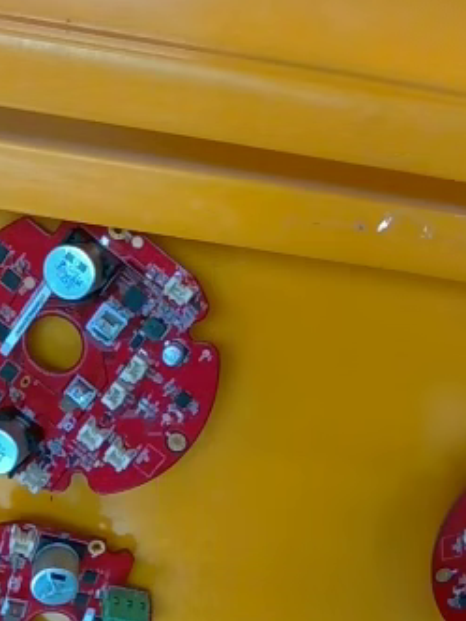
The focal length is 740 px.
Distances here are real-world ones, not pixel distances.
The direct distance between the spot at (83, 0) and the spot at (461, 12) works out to eleven centimetres.
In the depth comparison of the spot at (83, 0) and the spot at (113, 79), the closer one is the spot at (113, 79).
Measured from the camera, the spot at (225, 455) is twenty-five centimetres away.
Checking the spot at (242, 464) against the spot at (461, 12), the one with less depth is the spot at (461, 12).
